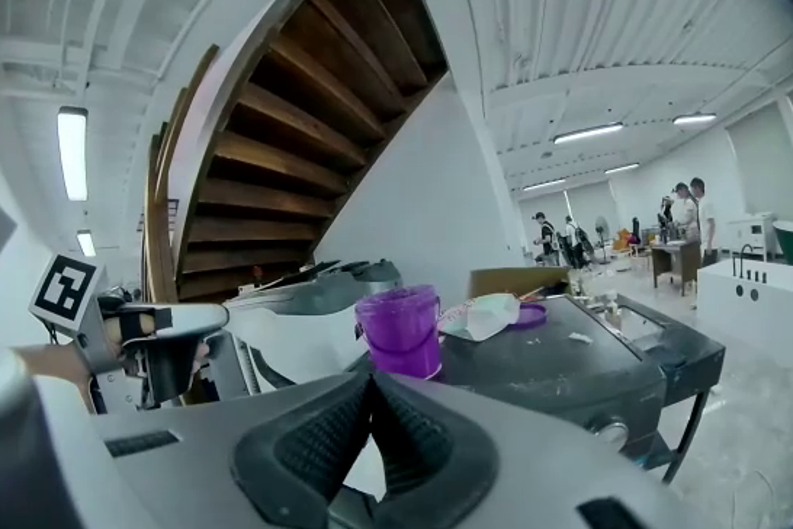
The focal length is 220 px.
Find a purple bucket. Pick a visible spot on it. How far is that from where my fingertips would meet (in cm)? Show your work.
Where the fingertips would meet: at (366, 368), depth ≈ 10.7 cm
Purple bucket: at (397, 321), depth ≈ 37.0 cm
Forward = object depth - fingertip depth = 37.0 - 10.7 = 26.3 cm
Right of the fingertips ≈ 3.7 cm
Down from the fingertips ≈ 4.4 cm
Total distance = sqrt(forward^2 + right^2 + down^2) = sqrt(26.3^2 + 3.7^2 + 4.4^2) = 26.9 cm
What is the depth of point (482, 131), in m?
1.741
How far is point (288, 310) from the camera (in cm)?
64.1
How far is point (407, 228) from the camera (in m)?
1.727
